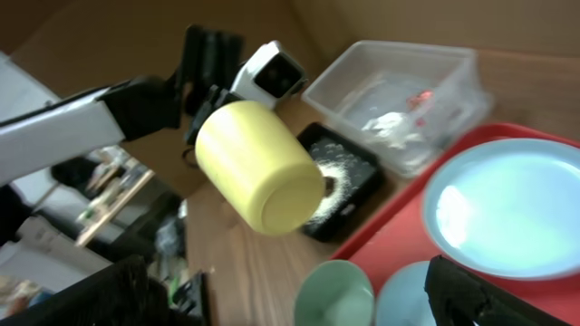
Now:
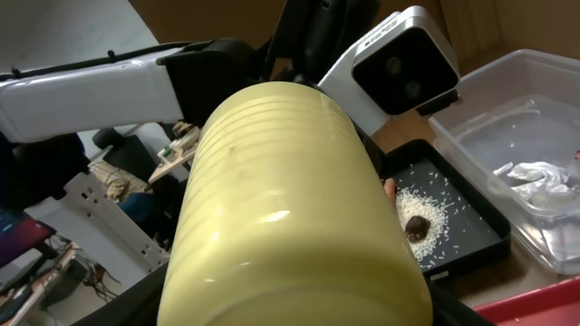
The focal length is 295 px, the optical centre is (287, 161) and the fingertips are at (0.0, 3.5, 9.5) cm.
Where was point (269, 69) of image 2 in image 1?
[180, 90]
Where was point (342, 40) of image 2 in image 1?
[229, 64]
